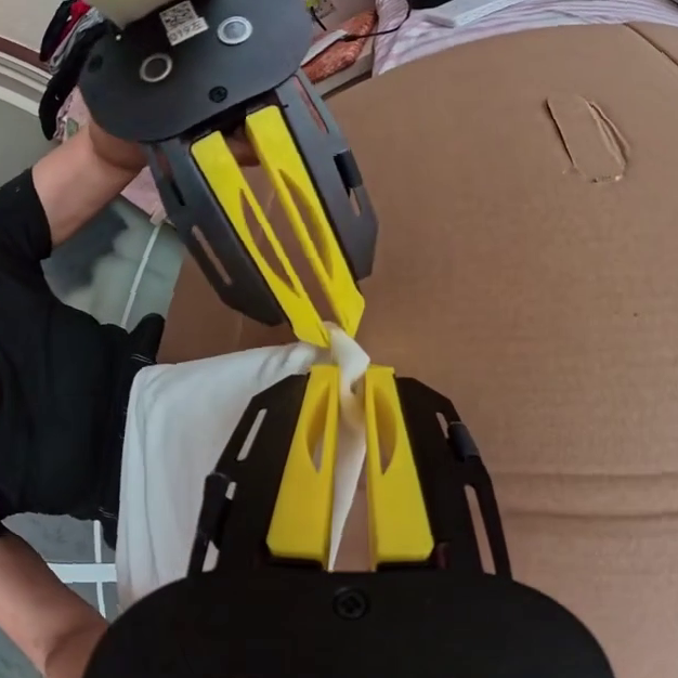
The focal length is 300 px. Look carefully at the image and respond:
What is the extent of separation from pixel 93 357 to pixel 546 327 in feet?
2.810

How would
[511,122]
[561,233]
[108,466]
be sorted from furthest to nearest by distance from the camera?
[108,466]
[511,122]
[561,233]

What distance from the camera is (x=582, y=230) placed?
211mm

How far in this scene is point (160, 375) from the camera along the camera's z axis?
43.7 cm

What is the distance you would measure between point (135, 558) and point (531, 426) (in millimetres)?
558

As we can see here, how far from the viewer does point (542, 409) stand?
19.3 cm

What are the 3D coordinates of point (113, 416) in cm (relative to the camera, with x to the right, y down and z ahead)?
(-55.3, 17.3, 60.6)

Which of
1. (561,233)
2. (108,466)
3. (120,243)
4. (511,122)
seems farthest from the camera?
(120,243)

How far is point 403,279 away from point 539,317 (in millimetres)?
142

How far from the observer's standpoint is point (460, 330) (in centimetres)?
25.5

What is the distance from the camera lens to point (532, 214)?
0.803 feet

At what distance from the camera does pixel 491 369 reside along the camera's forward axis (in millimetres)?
228

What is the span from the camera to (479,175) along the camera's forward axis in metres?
0.294

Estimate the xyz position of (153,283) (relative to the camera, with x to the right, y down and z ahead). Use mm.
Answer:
(-1279, -407, 1871)

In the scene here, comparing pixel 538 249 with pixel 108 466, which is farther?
pixel 108 466

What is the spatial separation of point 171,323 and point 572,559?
0.790 metres

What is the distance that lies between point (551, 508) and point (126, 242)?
7.934 feet

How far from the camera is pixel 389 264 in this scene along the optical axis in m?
0.328

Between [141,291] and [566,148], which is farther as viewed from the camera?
[141,291]

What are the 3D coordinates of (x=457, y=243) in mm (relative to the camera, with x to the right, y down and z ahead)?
(118, -98, 285)

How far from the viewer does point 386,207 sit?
36.1cm

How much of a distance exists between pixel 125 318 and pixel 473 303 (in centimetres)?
215.3

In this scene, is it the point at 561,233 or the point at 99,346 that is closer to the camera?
the point at 561,233
